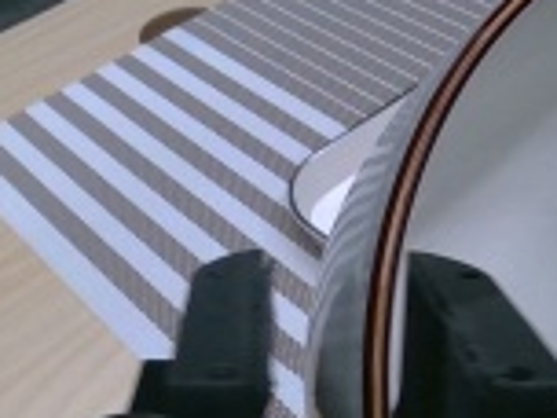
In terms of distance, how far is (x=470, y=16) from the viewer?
0.445 metres

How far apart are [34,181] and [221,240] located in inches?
4.05

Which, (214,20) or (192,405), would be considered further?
(214,20)

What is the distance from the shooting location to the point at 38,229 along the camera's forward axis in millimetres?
357

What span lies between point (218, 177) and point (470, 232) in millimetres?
248

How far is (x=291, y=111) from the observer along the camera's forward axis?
0.400 metres

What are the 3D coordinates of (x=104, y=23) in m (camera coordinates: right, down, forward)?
(-0.102, -0.108, 0.477)

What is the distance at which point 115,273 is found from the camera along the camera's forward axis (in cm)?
33.3

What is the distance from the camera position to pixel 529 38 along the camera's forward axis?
4.13 inches

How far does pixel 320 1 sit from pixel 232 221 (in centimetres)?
18.0

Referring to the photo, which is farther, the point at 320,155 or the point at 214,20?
the point at 214,20

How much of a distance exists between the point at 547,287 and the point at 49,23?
407 millimetres

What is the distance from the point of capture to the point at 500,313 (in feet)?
0.278

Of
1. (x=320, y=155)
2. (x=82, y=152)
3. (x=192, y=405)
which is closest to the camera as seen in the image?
(x=192, y=405)

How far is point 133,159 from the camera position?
38.5cm

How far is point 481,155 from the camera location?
0.120 m

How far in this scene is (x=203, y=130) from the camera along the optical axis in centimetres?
39.6

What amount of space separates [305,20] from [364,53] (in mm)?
47

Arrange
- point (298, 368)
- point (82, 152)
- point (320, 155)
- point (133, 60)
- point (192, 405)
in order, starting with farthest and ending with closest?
point (133, 60), point (82, 152), point (320, 155), point (298, 368), point (192, 405)

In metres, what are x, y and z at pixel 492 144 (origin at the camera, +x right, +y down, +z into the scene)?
(0.032, -0.009, 0.119)

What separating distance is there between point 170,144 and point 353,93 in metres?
0.095

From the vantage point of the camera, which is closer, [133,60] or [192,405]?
[192,405]

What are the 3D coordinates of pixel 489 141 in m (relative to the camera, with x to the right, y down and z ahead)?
(0.031, -0.010, 0.118)
